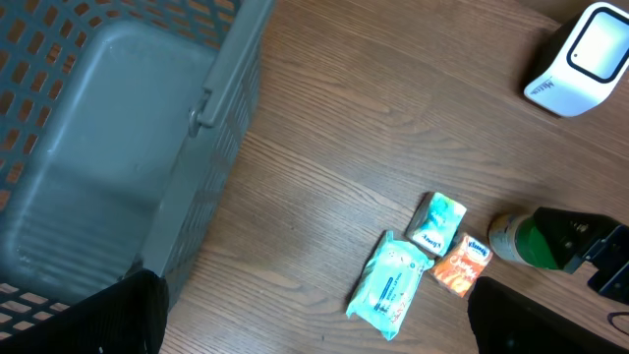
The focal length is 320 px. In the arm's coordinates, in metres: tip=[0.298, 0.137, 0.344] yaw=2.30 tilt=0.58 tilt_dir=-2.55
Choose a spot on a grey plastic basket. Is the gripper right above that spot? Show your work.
Grey plastic basket: at (130, 73)
Going straight down, the gripper lands at: (292, 232)
Gap right in the picture ≈ -0.222 m
Gap up in the picture ≈ 0.209 m
Picture right, in the arm's axes = (cos(yaw), sin(yaw)) = (cos(2.30), sin(2.30)) = (-0.666, 0.746)
Picture up, in the arm's axes = (-sin(yaw), cos(yaw)) = (-0.746, -0.666)
Move = gap right × picture right + gap up × picture up = -0.222 × (-0.666, 0.746) + 0.209 × (-0.746, -0.666) = (-0.008, -0.305) m
Target = tip + move = (0.298, 0.137) + (-0.008, -0.305) = (0.290, -0.168) m
Length of the move = √((-0.008)² + (-0.305)²) = 0.305 m
Lined up (within 0.02 m)? 0.305 ≥ 0.02, so no
